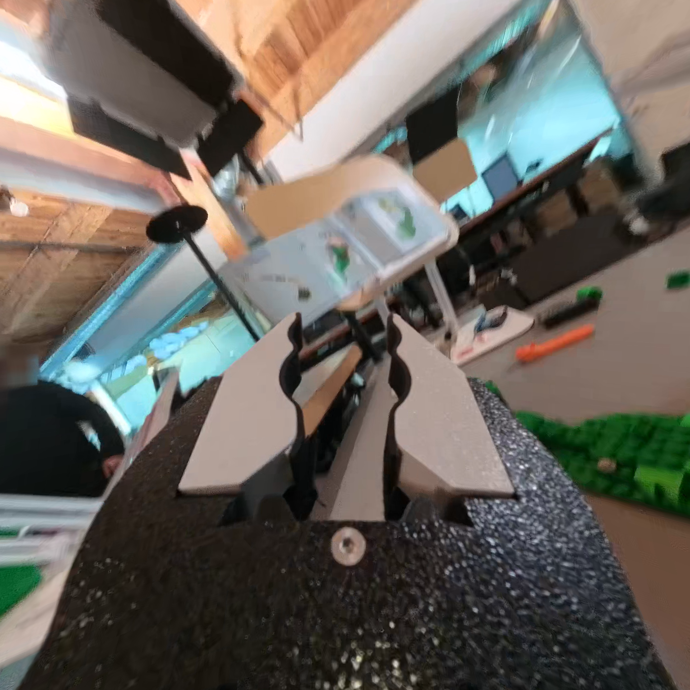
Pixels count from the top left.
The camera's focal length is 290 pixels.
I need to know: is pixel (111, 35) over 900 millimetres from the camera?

no

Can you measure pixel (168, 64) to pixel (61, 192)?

Approximately 2002 millimetres.

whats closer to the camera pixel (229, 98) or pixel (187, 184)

That would be pixel (229, 98).

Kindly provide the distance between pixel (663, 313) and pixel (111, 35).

Straight line: 754 millimetres.

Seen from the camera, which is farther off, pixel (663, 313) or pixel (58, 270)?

Pixel (58, 270).

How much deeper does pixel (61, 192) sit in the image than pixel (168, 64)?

1299 millimetres.

